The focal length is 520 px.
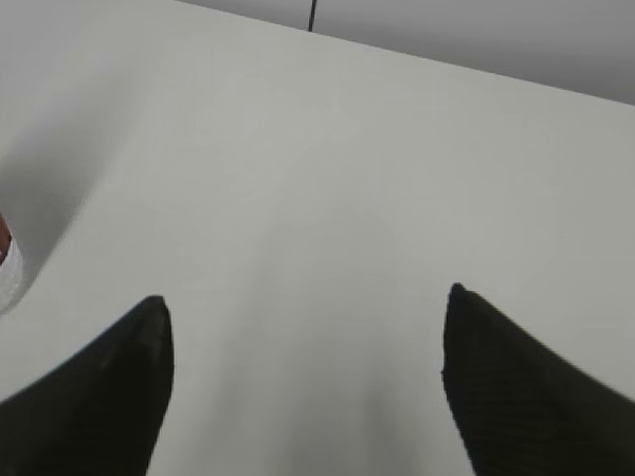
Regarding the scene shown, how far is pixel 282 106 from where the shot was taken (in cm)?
40.9

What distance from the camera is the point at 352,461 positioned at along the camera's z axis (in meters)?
0.25

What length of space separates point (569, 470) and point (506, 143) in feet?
1.26

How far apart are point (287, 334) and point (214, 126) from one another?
0.580ft

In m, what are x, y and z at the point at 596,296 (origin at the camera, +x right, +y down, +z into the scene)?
(0.177, 0.037, 0.336)

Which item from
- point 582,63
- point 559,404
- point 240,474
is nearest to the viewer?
point 559,404

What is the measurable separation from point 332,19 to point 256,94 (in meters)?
0.14

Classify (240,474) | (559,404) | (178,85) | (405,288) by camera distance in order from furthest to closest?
(178,85) → (405,288) → (240,474) → (559,404)

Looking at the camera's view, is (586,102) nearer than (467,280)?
No

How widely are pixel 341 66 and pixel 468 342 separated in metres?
0.39

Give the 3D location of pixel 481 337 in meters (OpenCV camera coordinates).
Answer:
(0.031, 0.019, 0.101)

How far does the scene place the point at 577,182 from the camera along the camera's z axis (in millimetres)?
402

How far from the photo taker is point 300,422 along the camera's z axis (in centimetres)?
26.0

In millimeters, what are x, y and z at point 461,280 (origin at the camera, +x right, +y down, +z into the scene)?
(90, 27, 328)

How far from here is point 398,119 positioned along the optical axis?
420 millimetres

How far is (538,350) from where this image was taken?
0.09 m

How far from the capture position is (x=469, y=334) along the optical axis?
10.6cm

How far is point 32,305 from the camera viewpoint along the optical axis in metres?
0.28

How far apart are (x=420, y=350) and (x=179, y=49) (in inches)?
12.43

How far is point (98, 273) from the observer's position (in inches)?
11.60

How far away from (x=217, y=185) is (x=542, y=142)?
10.54 inches

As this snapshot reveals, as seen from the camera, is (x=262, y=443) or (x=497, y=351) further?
(x=262, y=443)

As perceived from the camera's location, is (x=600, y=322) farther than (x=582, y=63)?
No
